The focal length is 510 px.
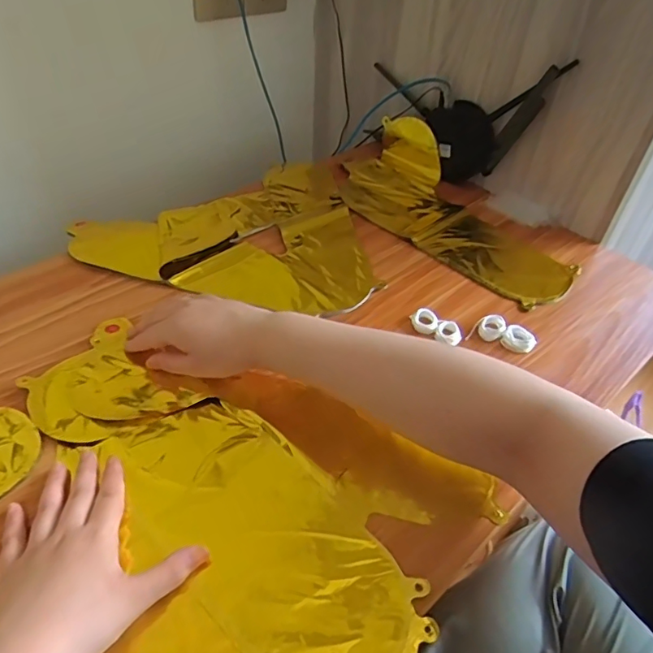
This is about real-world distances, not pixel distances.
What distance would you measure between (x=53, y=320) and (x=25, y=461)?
17.9 cm

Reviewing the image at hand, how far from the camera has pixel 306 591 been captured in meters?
0.359

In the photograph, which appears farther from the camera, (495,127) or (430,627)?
(495,127)

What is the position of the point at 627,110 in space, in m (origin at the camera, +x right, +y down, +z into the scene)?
(0.356, -0.255, 0.600)

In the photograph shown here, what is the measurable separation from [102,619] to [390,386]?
9.75 inches

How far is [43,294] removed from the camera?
1.864 ft

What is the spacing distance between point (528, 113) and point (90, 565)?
703 mm

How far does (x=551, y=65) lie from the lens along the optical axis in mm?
622

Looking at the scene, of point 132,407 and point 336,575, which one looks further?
point 132,407

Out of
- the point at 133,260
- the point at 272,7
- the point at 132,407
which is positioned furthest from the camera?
the point at 272,7

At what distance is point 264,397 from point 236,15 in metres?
0.612

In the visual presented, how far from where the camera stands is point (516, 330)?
1.786 ft

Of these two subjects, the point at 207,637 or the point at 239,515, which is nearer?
the point at 207,637

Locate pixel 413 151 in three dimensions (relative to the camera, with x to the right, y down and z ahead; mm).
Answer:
(139, -279, 808)

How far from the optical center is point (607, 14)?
1.866ft

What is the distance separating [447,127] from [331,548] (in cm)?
62.8

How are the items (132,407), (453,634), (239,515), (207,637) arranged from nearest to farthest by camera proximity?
1. (207,637)
2. (239,515)
3. (132,407)
4. (453,634)

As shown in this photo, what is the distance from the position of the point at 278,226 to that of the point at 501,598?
519 mm

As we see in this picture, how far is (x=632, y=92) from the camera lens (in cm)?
58.6

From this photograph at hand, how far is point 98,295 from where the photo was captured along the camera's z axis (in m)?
0.574

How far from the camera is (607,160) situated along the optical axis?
646mm

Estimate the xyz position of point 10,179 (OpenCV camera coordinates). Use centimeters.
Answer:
(-62.9, -29.3, 100.9)

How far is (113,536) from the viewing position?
0.359 m
